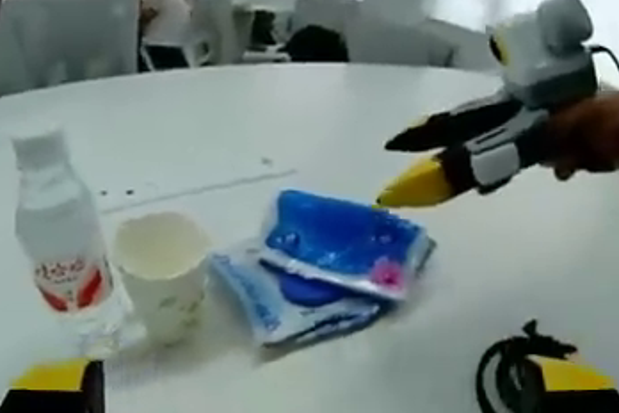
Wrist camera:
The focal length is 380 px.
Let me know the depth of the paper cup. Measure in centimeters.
About 24 centimetres

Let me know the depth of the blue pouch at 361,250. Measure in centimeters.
About 34 centimetres

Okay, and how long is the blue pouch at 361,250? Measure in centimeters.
About 15 centimetres

